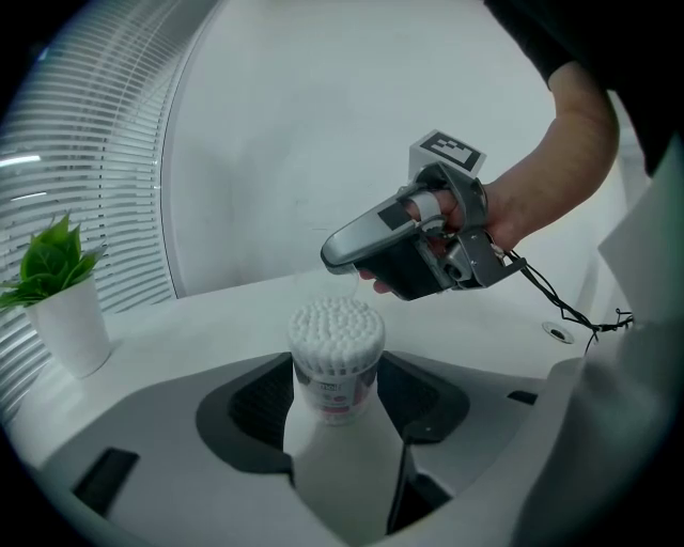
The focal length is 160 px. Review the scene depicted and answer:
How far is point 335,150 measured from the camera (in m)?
0.472

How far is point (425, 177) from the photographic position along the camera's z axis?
121 millimetres

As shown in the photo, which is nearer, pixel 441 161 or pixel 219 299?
pixel 441 161

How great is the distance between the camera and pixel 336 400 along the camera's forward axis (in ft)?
0.270

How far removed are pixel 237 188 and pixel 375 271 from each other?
74.4cm

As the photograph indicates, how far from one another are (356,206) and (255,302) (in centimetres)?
43.7

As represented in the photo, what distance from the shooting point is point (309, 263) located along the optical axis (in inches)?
25.06

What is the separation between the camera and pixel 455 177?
0.358ft

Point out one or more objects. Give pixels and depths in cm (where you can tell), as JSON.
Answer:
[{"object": "cotton swab container", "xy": [338, 354], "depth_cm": 6.7}, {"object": "small green plant", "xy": [59, 300]}]

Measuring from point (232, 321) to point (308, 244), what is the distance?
1.458ft

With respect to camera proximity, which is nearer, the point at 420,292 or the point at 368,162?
the point at 420,292

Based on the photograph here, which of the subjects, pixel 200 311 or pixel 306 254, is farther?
pixel 306 254

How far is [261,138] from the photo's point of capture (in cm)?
48.7

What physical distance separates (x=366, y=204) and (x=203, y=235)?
0.582 metres

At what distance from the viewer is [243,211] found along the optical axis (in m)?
0.620

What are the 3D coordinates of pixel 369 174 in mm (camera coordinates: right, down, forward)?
(93, -329, 481)

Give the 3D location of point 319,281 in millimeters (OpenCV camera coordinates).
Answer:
(-51, 18, 366)

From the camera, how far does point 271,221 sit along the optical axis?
0.614 m
